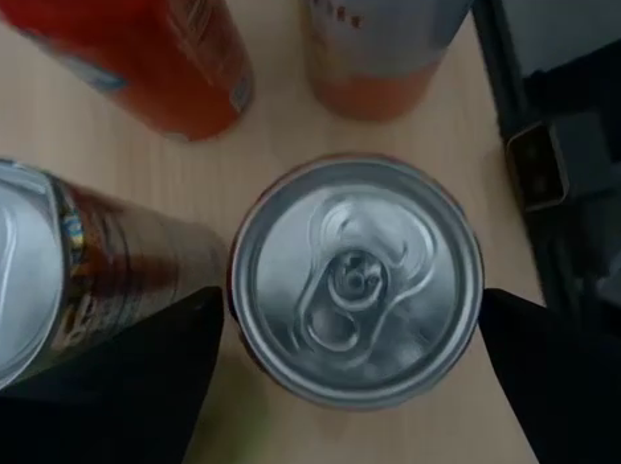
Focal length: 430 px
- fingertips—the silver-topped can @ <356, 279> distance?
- 1.6cm
